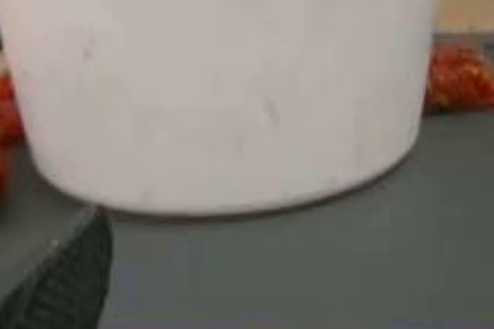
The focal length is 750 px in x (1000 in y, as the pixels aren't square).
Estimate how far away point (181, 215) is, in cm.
29.1
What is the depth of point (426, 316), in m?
0.228
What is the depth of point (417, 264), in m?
0.256
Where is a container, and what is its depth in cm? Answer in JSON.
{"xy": [218, 41], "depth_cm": 26.2}
